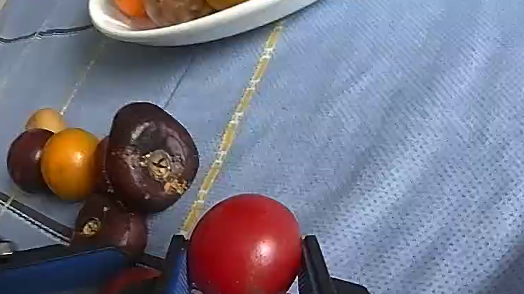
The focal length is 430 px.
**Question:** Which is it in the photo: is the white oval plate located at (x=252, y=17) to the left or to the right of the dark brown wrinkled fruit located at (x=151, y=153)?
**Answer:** right

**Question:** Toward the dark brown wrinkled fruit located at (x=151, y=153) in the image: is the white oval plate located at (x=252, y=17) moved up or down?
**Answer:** down

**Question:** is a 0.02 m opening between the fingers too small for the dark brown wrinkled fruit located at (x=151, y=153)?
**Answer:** yes

